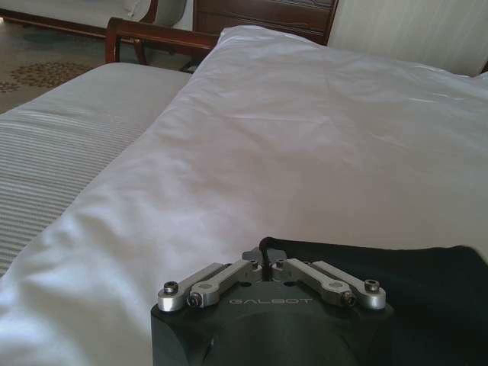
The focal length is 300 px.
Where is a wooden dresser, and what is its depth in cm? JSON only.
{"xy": [306, 18], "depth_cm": 233.2}
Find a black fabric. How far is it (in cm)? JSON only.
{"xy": [436, 287], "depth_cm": 24.8}
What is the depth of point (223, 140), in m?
0.431
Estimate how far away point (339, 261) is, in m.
0.258
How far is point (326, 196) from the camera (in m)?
0.347
